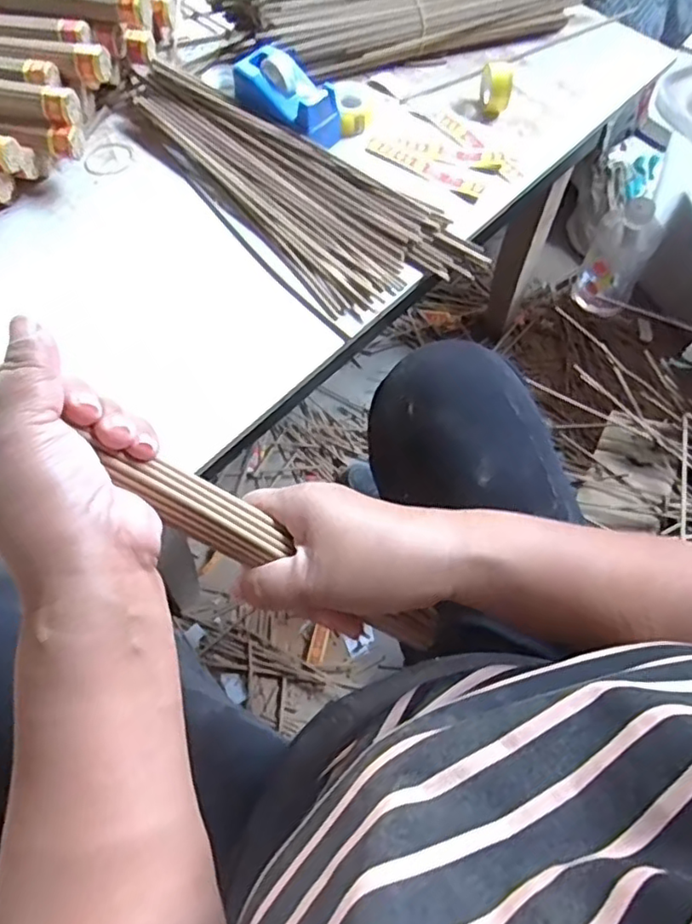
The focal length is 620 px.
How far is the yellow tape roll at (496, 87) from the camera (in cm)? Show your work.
Endpoints: (498, 62), (493, 118)
True span ~ 5.6 cm
Span in pixels = sqrt((498 - 493)**2 + (118 - 62)**2) = 56 px
Depth = focal length * true span / span in pixels = 620 * 5.6 / 56 = 62.0 cm
